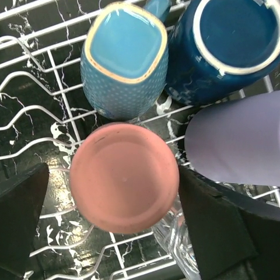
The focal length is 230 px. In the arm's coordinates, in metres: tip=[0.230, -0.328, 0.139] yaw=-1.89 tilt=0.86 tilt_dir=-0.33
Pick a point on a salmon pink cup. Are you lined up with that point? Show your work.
Salmon pink cup: at (124, 177)
Where the gripper would land, going straight down: (112, 171)
Error right in the image ≈ 0.007 m
Error up in the image ≈ 0.001 m
Image right, in the arm's axes = (cos(yaw), sin(yaw)) = (cos(-1.89), sin(-1.89)) = (-0.314, -0.949)
Image up, in the arm's axes = (-sin(yaw), cos(yaw)) = (0.949, -0.314)
Move = error right * image right + error up * image up = 0.007 * (-0.314, -0.949) + 0.001 * (0.949, -0.314) = (-0.001, -0.007) m
Goal = tip + move = (0.230, -0.328) + (-0.001, -0.007) = (0.229, -0.335) m
Distance to move = sqrt((-0.001)^2 + (-0.007)^2) = 0.007 m
Lined up (within 0.02 m)? 0.007 < 0.02, so yes
